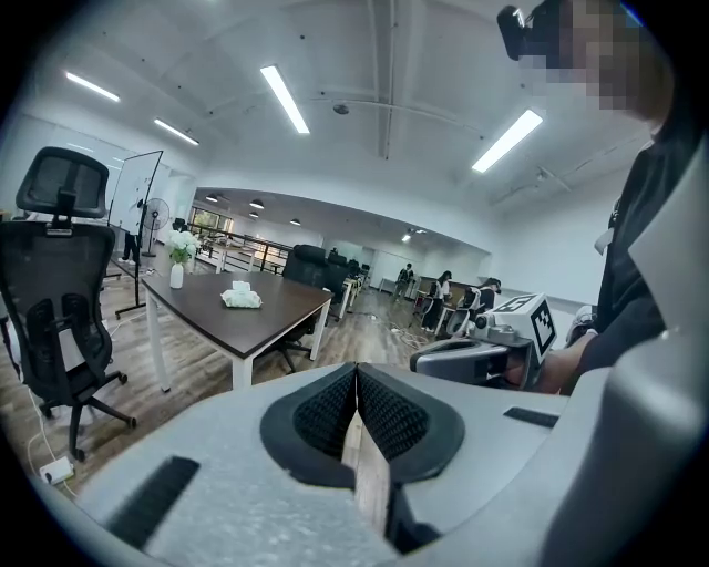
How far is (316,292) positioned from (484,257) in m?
3.740

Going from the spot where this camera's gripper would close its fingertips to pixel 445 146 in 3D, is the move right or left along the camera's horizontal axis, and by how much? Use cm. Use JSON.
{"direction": "right", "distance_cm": 156.8}

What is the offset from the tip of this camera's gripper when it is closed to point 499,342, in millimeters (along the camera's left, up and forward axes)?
(-174, -24, 54)

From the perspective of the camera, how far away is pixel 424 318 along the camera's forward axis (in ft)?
13.116

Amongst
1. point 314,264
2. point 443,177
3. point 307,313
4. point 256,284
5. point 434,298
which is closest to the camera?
point 307,313

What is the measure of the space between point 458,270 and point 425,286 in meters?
1.037

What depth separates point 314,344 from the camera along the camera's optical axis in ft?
5.456

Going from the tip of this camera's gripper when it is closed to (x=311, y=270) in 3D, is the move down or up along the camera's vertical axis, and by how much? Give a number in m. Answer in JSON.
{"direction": "up", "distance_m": 0.161}

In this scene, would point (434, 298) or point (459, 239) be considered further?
point (434, 298)

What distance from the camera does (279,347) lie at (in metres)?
1.446

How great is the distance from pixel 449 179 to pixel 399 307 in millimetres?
3759

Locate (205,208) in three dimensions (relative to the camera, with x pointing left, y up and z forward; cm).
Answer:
(505.9, 248.0, 431.5)

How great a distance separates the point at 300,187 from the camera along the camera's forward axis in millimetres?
3271

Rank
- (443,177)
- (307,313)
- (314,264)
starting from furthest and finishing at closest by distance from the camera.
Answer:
(443,177)
(314,264)
(307,313)

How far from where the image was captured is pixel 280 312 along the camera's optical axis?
0.803 m

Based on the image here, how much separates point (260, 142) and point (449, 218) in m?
4.885

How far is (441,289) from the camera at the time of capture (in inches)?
140.70

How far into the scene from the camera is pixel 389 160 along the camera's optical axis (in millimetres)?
3014

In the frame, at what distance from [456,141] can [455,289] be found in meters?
3.330

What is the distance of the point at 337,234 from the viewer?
193.43 inches

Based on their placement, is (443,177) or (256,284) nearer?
(256,284)

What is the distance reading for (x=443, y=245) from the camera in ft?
15.524

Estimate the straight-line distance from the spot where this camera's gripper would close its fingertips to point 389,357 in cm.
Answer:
236.8

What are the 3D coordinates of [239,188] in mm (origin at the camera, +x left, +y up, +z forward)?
(2894, 2352, 3437)

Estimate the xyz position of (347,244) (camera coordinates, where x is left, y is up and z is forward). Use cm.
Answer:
(20.9, 115.4, 509.5)

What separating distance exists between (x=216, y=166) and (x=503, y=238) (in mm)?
7526
